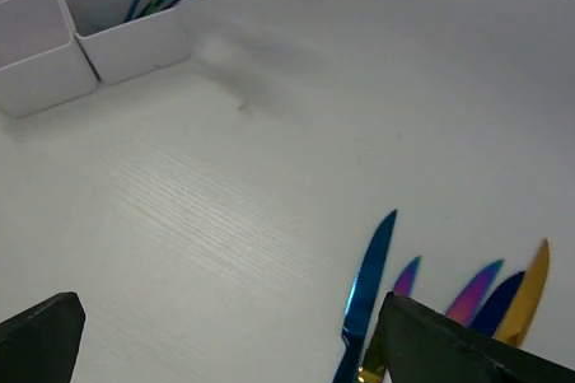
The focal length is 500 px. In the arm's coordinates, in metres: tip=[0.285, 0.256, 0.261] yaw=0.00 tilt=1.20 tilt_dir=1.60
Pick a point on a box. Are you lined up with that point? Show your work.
Box: pixel (41, 20)
Spot straight below the gripper: (259, 373)
Error right in the image ~ -0.186 m
Error up in the image ~ 0.300 m
Image right, in the arm's axes = (cos(yaw), sin(yaw)) = (cos(0.00), sin(0.00)) = (1.000, 0.000)
Image up, in the arm's axes = (-sin(yaw), cos(yaw)) = (0.000, 1.000)
Move = error right * image right + error up * image up = -0.186 * (1.000, 0.000) + 0.300 * (0.000, 1.000) = (-0.186, 0.300) m
Goal = tip + move = (0.285, 0.256) + (-0.186, 0.300) = (0.099, 0.556) m
Length of the move = sqrt((-0.186)**2 + 0.300**2) = 0.353 m
Lined up (within 0.02 m)? 0.353 >= 0.02, so no
